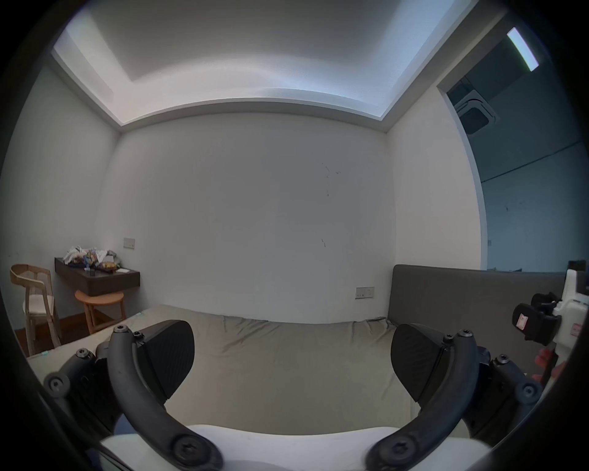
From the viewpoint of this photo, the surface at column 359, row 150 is 144.9 cm away.
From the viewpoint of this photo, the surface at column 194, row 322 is 99.8 cm away.
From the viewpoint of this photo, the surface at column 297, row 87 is 136.4 cm away.
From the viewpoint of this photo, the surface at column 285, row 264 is 130.1 cm away.
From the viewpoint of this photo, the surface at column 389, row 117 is 127.3 cm away.
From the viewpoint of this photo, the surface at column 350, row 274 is 133.8 cm away.
